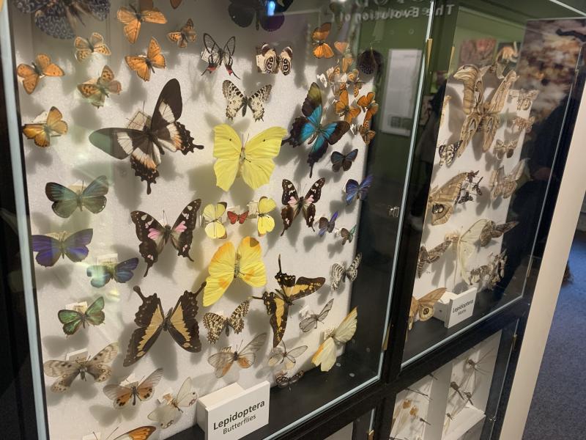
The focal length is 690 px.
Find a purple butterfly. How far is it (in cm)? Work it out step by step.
Position in the image: (61, 246)
Endpoints: (34, 251), (91, 240)
Size in the image = sqrt((91 - 34)**2 + (251 - 240)**2) = 58 px
True size ~ 5.2 cm
Distance = focal length * true size / size in the image = 690 * 5.2 / 58 = 61.9 cm
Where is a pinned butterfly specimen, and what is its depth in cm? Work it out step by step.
Position in the image: (149, 136)
Endpoints: (117, 158), (182, 108)
Size in the image = sqrt((182 - 117)**2 + (158 - 108)**2) = 82 px
True size ~ 7.5 cm
Distance = focal length * true size / size in the image = 690 * 7.5 / 82 = 63.1 cm
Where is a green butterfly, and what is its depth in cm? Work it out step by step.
Position in the image: (83, 317)
Endpoints: (63, 324), (103, 308)
Size in the image = sqrt((103 - 63)**2 + (324 - 308)**2) = 43 px
True size ~ 4.0 cm
Distance = focal length * true size / size in the image = 690 * 4.0 / 43 = 64.2 cm
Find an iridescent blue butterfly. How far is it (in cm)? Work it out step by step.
Position in the image: (315, 127)
Endpoints: (310, 176), (313, 83)
Size in the image = sqrt((313 - 310)**2 + (176 - 83)**2) = 93 px
True size ~ 10.2 cm
Distance = focal length * true size / size in the image = 690 * 10.2 / 93 = 75.7 cm
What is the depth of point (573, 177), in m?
1.13
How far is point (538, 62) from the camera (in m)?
1.03
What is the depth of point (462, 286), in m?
1.09
